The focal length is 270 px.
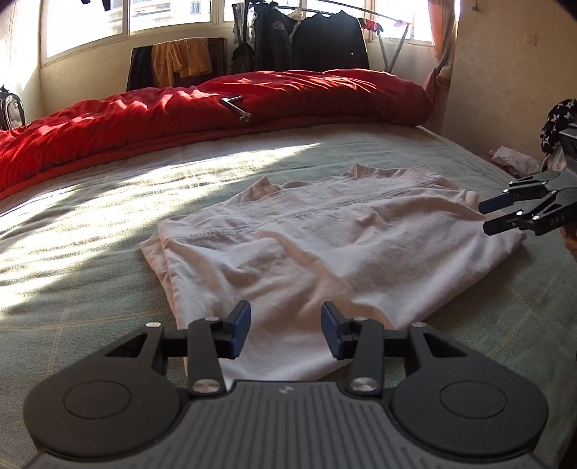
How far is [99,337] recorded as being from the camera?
17.8 cm

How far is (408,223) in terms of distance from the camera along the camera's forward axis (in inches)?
11.53

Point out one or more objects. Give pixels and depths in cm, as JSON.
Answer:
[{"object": "green bedspread", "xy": [90, 289], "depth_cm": 22.0}, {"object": "rumpled red duvet", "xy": [216, 108], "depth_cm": 60.2}, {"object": "pale pinkish-white shirt", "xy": [343, 245], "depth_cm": 26.4}, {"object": "clothes rack", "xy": [387, 53], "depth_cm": 190.8}]

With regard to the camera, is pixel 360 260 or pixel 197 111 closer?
pixel 360 260

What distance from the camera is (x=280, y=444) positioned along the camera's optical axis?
42 millimetres

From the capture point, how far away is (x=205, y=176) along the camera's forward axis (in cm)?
42.6

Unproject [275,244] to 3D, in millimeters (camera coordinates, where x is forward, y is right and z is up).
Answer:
(260, -9, 0)

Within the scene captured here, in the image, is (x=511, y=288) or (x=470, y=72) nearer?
(x=511, y=288)

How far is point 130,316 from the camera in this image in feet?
0.65

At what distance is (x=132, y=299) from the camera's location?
21.4 centimetres

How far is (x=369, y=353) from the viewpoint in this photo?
0.245 ft

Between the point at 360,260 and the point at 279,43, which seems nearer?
the point at 360,260

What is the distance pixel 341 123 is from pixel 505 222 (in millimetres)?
574

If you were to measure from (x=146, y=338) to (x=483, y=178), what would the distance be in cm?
64.4

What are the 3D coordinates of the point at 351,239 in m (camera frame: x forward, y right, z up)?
(0.272, 0.068, 0.005)

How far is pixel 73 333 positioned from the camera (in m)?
0.17

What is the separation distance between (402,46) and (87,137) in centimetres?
249.2

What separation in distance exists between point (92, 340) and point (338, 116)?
2.623 feet
